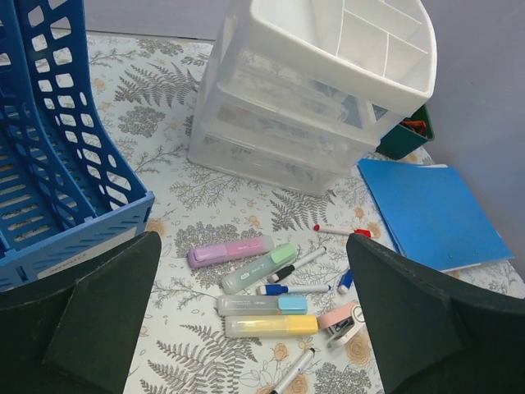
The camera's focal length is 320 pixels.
Question: How far do the fingertips need to slide left or right to match up with the purple highlighter seen at <230, 250>?
Answer: Left by 3.1 cm.

Question: Should the hand be moved left or right to match up with the blue cap seen at <293, 304>?
Answer: Right.

Question: how far forward along the tool axis is the blue cap seen at <293, 304> relative to the finger tips
Answer: Approx. 7.5 cm.

Question: For the next grasp on the black pen seen at <291, 373>, shift left or shift right?
Answer: Right.

Question: sideways offset the small pink dispenser seen at <340, 318> vs gripper
Answer: Right by 11.0 cm.

Question: left or right for the blue pen seen at <297, 289>
Answer: Right.

Question: How far to go forward till I'm level with the blue pen seen at <297, 289>?
Answer: Approx. 10.0 cm.

